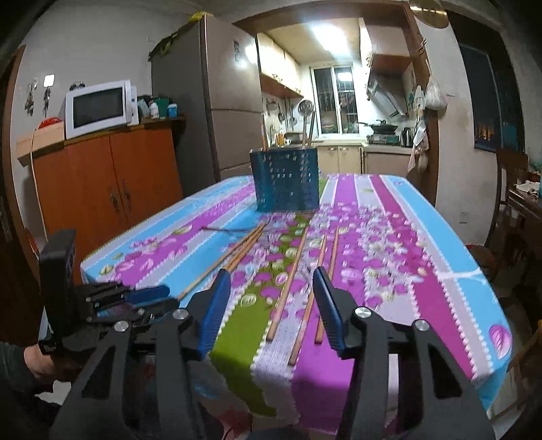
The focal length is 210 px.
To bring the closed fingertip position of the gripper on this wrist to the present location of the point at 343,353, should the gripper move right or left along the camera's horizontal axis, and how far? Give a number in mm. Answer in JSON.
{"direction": "right", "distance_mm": 25}

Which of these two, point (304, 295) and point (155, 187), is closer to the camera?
point (304, 295)

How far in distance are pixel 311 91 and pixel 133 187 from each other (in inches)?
134.53

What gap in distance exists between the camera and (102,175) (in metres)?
0.69

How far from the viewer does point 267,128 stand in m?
2.76

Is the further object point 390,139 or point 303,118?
point 303,118

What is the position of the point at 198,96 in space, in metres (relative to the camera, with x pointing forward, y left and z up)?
(0.960, 0.415, 0.721)

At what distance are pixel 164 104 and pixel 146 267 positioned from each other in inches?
41.30

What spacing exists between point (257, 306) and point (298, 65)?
3.96 meters

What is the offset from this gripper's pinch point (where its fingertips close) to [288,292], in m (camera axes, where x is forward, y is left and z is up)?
(0.100, -0.018, -0.042)

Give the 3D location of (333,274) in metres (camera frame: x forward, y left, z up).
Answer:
(0.248, -0.078, -0.064)

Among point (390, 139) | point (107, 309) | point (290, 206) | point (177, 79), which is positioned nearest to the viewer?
point (107, 309)

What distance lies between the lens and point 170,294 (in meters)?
0.24

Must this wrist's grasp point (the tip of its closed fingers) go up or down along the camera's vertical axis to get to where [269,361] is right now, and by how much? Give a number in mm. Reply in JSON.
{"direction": "down", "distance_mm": 80}

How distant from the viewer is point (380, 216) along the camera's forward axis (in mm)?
383

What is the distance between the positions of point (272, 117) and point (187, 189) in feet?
7.24

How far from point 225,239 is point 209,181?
867 millimetres

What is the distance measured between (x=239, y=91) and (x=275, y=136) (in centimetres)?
187.9

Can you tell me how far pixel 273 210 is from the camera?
0.47 m

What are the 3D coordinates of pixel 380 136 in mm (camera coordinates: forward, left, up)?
(1889, -1184, 953)

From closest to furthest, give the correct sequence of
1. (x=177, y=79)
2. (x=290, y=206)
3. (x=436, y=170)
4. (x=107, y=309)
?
1. (x=107, y=309)
2. (x=290, y=206)
3. (x=177, y=79)
4. (x=436, y=170)

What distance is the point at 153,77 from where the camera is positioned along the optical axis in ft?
3.50

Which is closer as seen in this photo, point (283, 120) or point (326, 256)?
point (326, 256)

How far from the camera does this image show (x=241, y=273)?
0.899 feet

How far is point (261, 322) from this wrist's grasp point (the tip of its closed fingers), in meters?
0.09

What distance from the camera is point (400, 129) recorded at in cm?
191.8

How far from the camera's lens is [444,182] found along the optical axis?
3.690ft
